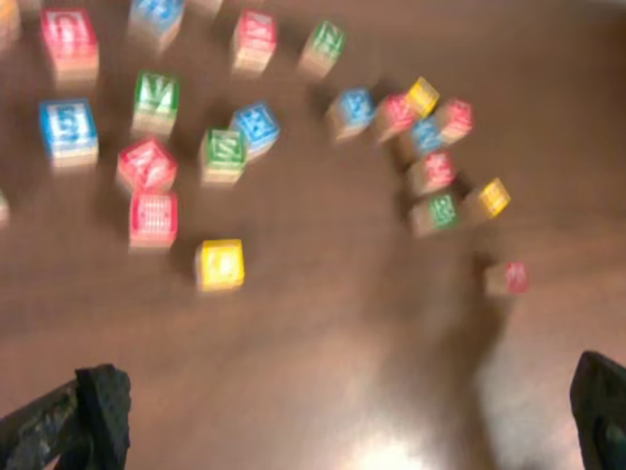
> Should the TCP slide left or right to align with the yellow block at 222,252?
Hmm, left.
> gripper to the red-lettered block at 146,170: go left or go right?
Left, I think.
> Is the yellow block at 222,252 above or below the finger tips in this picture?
The yellow block at 222,252 appears above the finger tips in the picture.
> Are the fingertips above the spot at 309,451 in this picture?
Yes.
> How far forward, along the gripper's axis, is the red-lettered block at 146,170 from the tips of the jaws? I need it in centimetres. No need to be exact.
It's 24 cm.
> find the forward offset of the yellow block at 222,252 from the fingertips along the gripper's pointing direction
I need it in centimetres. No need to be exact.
22 cm.
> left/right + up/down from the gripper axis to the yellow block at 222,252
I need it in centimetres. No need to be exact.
You'd move 9 cm to the left and 9 cm down.
